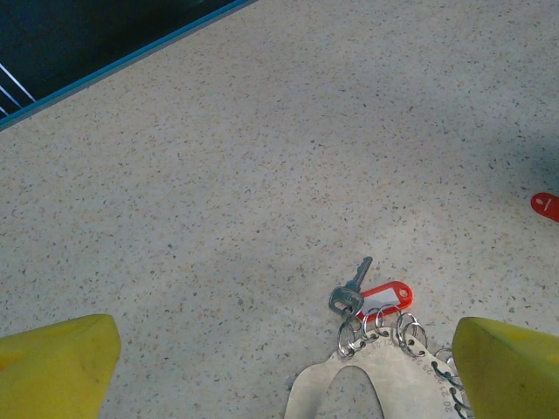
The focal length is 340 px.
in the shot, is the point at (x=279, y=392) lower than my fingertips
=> yes
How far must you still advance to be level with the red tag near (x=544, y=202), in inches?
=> 7.5 in
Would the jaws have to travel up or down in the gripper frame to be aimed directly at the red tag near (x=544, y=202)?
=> down
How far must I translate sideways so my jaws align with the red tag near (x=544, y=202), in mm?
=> right 218 mm
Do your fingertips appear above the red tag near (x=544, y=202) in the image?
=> no
